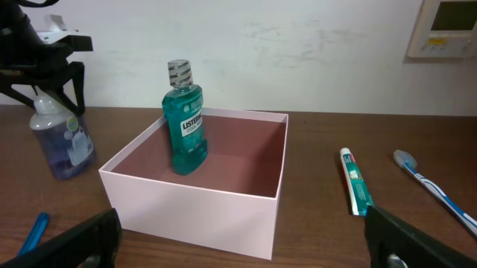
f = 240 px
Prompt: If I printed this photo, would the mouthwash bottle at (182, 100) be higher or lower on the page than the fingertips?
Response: higher

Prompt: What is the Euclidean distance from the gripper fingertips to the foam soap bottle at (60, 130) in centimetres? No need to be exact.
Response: 38cm

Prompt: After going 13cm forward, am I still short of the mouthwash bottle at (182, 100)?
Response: yep

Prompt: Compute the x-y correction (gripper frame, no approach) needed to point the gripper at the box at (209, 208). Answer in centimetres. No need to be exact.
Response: left by 3cm and down by 10cm

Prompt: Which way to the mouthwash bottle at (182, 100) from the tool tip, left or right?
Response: left

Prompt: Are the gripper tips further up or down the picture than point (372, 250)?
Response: up

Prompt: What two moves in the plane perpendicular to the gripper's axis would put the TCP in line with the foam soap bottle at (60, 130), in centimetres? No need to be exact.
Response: left by 27cm and down by 8cm

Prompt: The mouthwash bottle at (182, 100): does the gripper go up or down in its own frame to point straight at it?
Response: down

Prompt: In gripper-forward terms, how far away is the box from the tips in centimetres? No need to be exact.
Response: 12cm

